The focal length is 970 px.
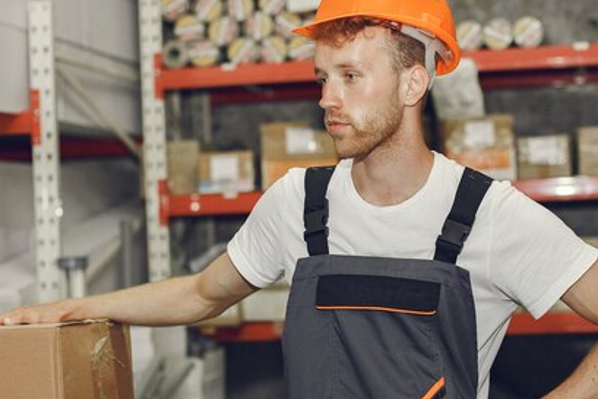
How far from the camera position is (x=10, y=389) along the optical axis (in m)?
1.89

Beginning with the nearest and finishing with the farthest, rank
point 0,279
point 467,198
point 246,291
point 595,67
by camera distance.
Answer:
point 467,198 → point 246,291 → point 0,279 → point 595,67

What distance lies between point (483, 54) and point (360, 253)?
80.8 inches

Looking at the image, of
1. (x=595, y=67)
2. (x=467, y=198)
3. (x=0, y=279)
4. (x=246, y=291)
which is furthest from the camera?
(x=595, y=67)

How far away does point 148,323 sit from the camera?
88.0 inches

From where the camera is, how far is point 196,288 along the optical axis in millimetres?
2243

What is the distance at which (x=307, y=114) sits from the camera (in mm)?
4840

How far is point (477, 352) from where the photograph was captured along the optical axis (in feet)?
6.20

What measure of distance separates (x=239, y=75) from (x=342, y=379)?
2.29 metres

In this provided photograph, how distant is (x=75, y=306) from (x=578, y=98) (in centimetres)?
311

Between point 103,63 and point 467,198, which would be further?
point 103,63

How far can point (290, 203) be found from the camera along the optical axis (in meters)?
2.10

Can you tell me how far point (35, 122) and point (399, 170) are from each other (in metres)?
1.92

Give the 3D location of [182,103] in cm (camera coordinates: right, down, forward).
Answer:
(-57, -47, 478)

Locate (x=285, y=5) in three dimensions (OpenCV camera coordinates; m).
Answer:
(-0.05, -0.80, 4.03)

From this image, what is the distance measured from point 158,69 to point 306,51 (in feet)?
2.00

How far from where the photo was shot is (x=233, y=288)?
2.24 m

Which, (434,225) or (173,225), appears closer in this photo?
(434,225)

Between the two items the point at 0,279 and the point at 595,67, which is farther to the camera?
the point at 595,67

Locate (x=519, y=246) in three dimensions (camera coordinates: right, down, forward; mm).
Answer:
(427, 90, 1860)

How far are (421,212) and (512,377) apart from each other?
282 centimetres

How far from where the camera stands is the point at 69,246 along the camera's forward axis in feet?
12.9

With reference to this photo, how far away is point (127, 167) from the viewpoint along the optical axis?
520cm
